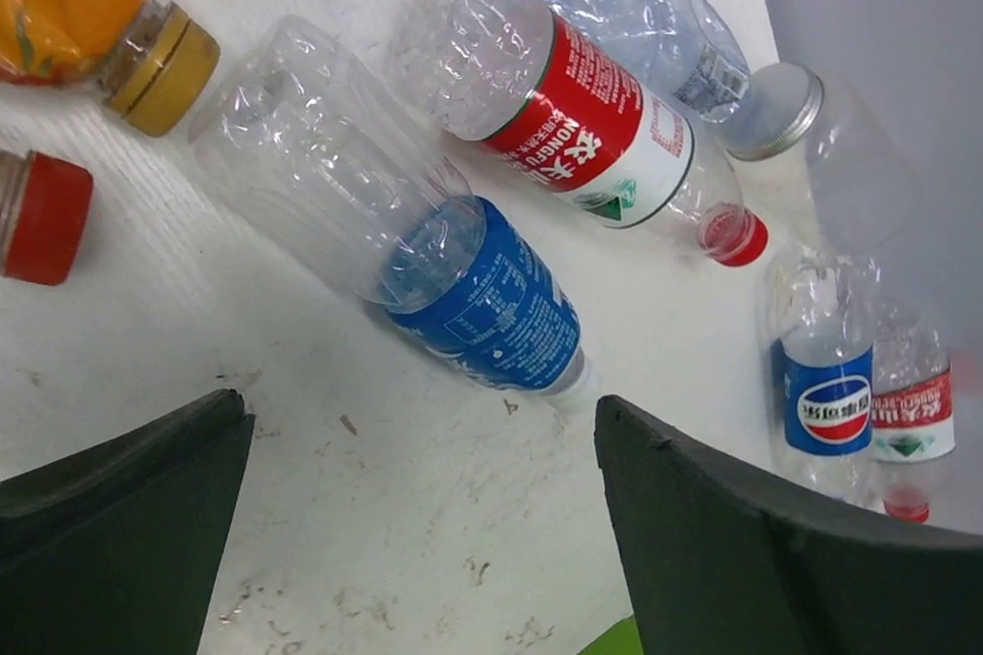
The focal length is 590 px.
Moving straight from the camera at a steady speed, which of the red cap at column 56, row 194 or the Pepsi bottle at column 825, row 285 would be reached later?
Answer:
The Pepsi bottle
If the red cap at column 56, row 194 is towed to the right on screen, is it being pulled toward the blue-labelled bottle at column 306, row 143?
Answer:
Yes
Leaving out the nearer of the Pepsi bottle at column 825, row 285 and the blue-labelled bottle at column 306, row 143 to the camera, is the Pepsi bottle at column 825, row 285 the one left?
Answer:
Yes
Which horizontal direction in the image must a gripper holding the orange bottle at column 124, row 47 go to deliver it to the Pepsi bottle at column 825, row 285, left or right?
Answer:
Right
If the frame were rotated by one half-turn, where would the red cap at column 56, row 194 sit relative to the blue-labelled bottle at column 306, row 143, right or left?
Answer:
Right
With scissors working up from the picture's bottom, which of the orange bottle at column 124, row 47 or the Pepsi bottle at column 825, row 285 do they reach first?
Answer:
The Pepsi bottle
